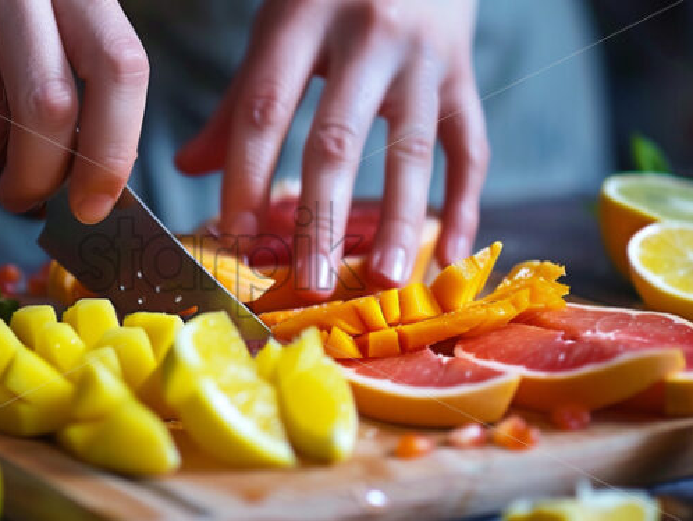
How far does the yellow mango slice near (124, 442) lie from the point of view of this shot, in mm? Its depth is about 489 millimeters.
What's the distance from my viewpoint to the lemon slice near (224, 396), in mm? About 498 millimeters.
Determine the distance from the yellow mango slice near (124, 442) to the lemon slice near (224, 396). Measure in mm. My estimate is 39 millimeters.
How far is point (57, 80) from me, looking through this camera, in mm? It's roughly 592 millimeters from the lens.
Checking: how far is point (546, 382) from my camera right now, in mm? Close to 551 millimeters.
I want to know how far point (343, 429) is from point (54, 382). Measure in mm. About 108 millimeters, straight-line.
